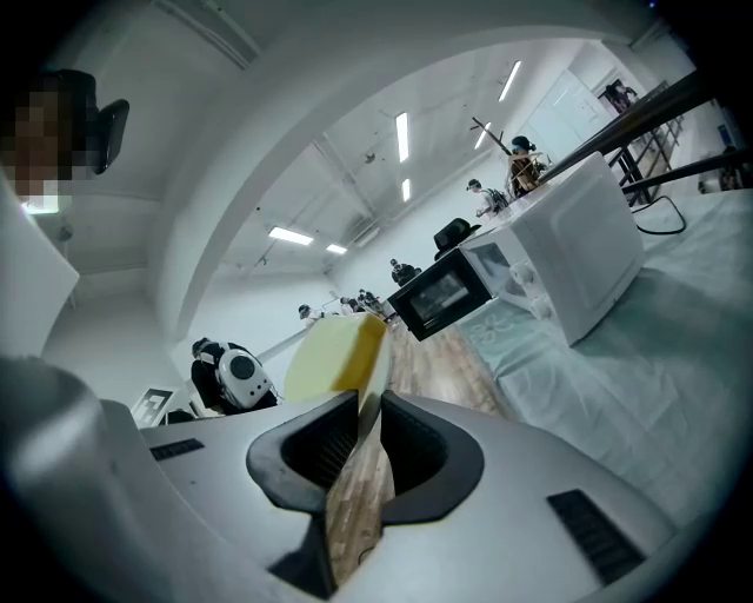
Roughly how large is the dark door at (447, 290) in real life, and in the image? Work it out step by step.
True span ≈ 34.2 cm
Endpoints: (404, 321), (474, 272)
Apparent span = √((474 − 404)² + (321 − 272)²) = 85 px
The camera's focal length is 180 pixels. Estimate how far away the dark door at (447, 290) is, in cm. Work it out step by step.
Distance = focal length × true span / apparent span = 180 × 34.2 / 85 = 72.4 cm
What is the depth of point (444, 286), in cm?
66.4
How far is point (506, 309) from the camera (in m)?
0.49
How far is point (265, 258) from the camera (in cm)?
341.1
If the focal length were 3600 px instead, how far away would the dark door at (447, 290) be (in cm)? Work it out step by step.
Distance = focal length × true span / apparent span = 3600 × 34.2 / 85 = 1448.5 cm
